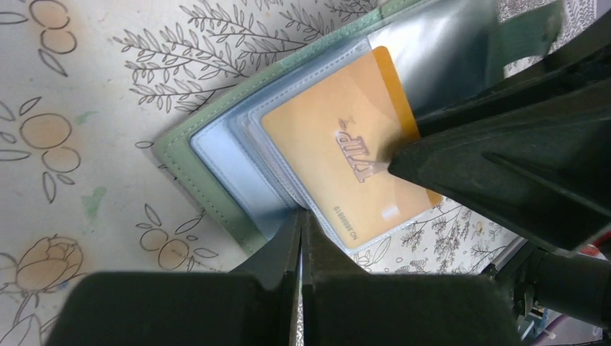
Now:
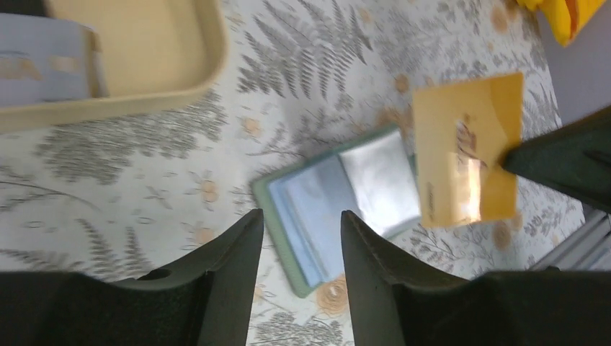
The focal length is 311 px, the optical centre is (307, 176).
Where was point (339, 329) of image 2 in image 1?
hidden
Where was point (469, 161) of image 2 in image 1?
moved
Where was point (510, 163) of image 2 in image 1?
moved
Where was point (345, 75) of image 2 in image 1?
out of view
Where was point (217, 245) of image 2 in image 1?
on the gripper
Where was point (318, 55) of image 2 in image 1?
out of view
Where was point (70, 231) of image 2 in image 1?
out of view
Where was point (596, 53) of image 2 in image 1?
out of view
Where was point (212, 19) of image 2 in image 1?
out of view
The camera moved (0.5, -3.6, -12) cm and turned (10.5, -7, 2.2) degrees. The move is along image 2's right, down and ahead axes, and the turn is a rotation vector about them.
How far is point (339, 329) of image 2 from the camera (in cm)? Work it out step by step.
In image 1: hidden, so can't triangulate
Estimated depth: about 27.5 cm
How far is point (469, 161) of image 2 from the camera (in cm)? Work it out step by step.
In image 1: it moved, so can't triangulate
Estimated depth: about 16.7 cm
